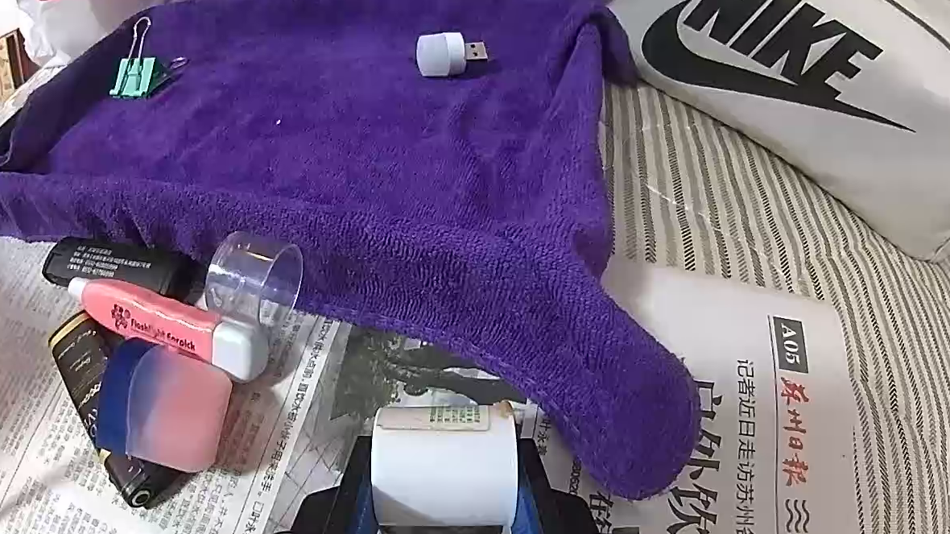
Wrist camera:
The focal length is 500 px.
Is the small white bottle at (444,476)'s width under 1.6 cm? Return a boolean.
false
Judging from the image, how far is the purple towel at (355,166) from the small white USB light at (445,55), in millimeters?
Straight line: 85 mm.
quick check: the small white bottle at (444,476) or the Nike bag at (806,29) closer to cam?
The small white bottle sits closer.
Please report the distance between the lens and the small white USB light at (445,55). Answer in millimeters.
The small white USB light at (445,55) sits about 221 mm away.
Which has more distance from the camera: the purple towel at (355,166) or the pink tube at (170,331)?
The purple towel is further.
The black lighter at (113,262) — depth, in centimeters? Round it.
It's about 15 cm away.
